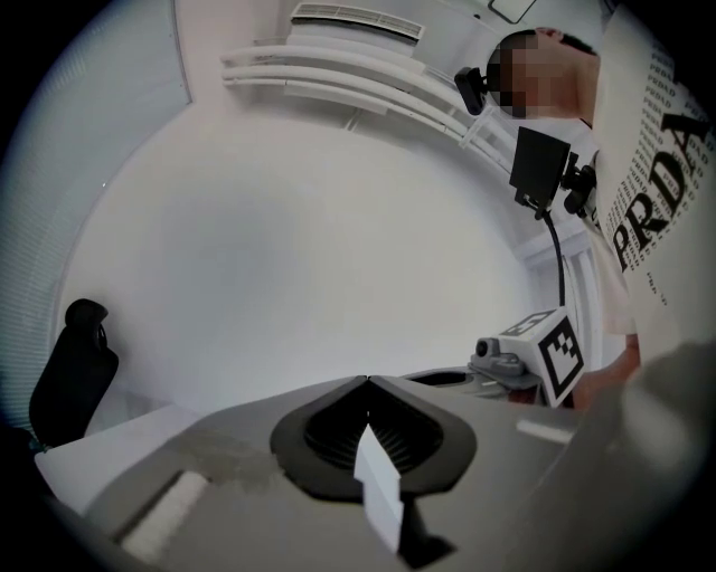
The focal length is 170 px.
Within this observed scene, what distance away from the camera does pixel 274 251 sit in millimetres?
693

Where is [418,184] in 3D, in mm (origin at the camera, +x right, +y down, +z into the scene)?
(406, -726, 1042)

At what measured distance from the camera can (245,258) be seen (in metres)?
0.652

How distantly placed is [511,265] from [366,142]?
5.031 ft

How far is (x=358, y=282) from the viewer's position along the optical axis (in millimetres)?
757

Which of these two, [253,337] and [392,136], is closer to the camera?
[253,337]

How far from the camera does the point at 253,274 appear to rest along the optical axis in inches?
25.47

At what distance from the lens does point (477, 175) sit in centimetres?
135.3

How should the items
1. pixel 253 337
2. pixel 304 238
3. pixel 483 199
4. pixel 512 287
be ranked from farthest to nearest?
pixel 483 199 > pixel 512 287 > pixel 304 238 > pixel 253 337

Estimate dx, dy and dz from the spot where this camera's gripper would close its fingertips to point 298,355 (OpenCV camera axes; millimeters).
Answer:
(-257, 216, 508)

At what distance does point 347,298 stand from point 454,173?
4.884ft

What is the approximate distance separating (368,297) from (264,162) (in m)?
1.011

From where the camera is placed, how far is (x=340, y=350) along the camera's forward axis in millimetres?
665

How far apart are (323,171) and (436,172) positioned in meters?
0.918

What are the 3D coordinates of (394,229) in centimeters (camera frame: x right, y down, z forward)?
(18.2, -32.0, 88.3)

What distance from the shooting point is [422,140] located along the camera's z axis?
1.257 m

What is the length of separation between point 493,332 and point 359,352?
0.898m

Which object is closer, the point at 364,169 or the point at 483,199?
the point at 364,169

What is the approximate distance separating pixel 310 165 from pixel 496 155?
1555mm

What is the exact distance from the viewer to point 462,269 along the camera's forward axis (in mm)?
950

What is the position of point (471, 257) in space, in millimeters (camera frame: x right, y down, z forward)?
(738, -204, 1002)

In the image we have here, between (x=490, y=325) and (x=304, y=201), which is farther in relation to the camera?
(x=490, y=325)

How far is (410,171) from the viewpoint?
3.474 ft

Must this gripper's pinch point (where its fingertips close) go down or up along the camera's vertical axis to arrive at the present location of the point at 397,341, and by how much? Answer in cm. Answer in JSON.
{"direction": "down", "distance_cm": 19.0}

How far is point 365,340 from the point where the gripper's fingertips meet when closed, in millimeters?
615

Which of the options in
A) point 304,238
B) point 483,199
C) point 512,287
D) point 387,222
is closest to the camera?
point 304,238

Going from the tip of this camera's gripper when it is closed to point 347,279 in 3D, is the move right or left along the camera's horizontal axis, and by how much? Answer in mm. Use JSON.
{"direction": "left", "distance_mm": 69}
